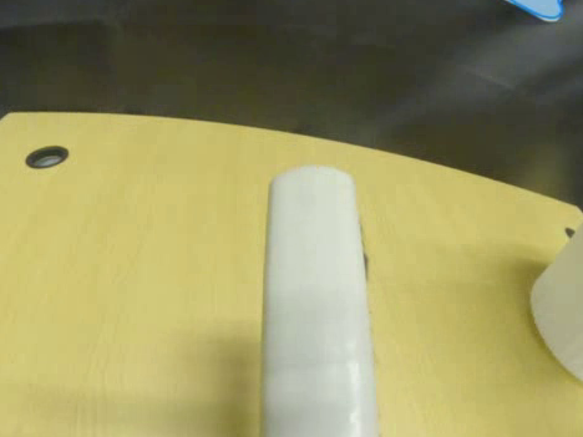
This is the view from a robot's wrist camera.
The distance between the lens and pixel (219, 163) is 53.6 centimetres.
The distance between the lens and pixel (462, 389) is 30.7 centimetres.
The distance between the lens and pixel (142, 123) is 59.5 centimetres.
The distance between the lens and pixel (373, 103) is 63.7 centimetres.
